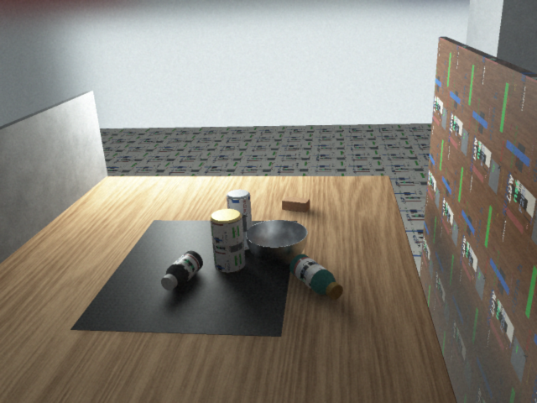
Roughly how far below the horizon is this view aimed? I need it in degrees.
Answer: 22 deg
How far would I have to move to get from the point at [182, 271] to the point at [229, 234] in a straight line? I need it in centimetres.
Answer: 12cm
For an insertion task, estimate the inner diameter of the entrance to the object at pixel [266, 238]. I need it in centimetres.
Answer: 13cm
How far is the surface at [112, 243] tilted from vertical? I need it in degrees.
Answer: 90 deg
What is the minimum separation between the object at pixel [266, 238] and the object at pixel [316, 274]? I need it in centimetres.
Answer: 2cm
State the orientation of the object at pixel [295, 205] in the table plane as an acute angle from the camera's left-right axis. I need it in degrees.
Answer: 22 deg
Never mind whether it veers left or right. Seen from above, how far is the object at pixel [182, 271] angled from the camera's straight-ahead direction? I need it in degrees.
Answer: 24 deg
